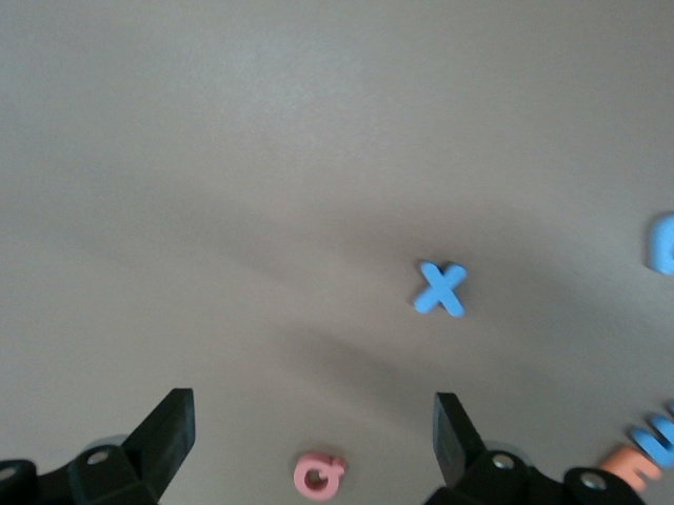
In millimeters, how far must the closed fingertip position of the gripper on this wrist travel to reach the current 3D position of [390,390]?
126

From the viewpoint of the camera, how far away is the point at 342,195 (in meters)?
0.257

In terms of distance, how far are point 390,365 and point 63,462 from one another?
28.0 centimetres

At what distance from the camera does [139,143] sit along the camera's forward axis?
0.881 ft

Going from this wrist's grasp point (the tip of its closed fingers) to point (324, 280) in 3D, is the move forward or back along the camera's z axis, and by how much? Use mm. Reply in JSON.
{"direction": "forward", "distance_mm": 105}

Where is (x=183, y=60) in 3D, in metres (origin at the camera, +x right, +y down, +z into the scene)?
(-0.098, -0.123, 0.254)

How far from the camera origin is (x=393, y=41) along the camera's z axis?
23.6 cm

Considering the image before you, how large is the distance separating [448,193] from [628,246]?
0.111 metres

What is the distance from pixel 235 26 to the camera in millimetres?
246

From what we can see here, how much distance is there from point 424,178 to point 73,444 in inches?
13.37

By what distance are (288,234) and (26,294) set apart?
20.8cm

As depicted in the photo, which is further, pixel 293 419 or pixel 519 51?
pixel 293 419

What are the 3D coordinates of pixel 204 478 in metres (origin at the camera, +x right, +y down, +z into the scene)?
(-0.105, 0.171, 0.313)

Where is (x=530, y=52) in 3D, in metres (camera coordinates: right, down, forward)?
(0.107, -0.116, 0.228)

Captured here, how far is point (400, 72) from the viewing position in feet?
0.784

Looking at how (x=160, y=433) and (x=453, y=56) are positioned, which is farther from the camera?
(x=453, y=56)

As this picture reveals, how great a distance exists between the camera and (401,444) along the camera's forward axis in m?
0.285

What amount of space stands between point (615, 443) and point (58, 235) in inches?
15.99

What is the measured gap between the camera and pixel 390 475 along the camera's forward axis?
0.290 metres

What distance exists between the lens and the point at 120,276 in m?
0.289

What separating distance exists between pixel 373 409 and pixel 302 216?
0.142m

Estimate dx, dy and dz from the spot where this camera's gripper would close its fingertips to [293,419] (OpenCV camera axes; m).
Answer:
(-0.023, 0.054, 0.128)

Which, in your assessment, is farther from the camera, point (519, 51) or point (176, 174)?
point (176, 174)

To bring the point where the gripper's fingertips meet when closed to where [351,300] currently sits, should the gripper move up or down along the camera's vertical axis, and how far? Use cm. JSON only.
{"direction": "up", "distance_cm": 3.4}

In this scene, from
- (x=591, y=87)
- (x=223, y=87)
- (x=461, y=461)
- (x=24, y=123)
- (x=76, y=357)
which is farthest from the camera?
(x=76, y=357)

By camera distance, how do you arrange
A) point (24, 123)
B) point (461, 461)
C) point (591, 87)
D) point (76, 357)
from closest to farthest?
1. point (461, 461)
2. point (591, 87)
3. point (24, 123)
4. point (76, 357)

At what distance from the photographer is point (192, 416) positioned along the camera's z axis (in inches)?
5.99
